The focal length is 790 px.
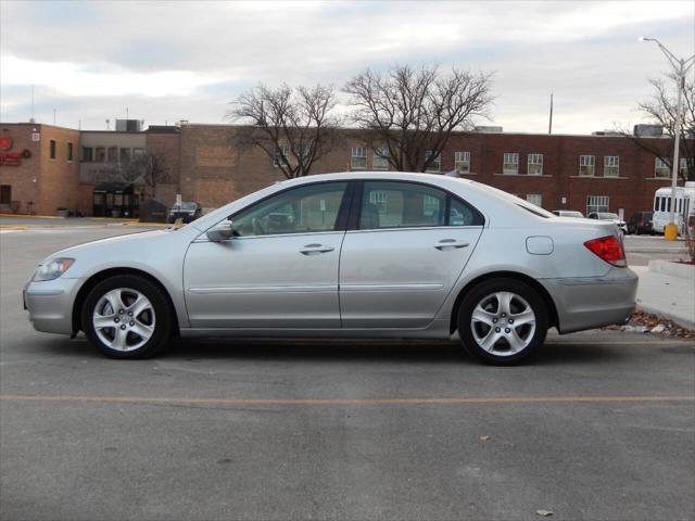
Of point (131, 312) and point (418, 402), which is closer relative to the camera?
point (418, 402)

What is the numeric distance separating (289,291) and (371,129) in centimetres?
4949

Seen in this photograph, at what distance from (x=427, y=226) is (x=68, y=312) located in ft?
10.7

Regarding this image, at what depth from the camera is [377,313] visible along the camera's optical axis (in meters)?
6.78

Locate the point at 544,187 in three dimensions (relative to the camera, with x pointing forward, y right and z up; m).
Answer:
(66.31, 16.53, 6.15)

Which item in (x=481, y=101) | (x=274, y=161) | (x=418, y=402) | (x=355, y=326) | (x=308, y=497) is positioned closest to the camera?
(x=308, y=497)

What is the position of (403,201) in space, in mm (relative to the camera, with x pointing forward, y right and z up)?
(6922, 490, 518)

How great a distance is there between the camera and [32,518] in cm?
386

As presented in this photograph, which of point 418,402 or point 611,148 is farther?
point 611,148

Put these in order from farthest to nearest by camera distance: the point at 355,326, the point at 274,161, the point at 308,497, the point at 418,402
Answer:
the point at 274,161 → the point at 355,326 → the point at 418,402 → the point at 308,497

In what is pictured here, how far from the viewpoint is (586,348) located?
7.86m

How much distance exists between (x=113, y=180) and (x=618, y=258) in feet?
223

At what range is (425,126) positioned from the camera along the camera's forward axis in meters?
54.3

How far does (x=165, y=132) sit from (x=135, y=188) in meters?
5.85

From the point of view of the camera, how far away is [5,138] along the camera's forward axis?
223 feet

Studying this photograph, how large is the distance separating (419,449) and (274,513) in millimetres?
1178

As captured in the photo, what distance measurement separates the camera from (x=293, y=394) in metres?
5.98

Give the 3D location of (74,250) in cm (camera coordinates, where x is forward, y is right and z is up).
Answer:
(717, -248, 9)

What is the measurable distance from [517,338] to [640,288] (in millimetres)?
6604

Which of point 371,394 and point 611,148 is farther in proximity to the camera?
point 611,148

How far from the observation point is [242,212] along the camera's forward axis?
700cm

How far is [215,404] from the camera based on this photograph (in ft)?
18.7

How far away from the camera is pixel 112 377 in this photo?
255 inches
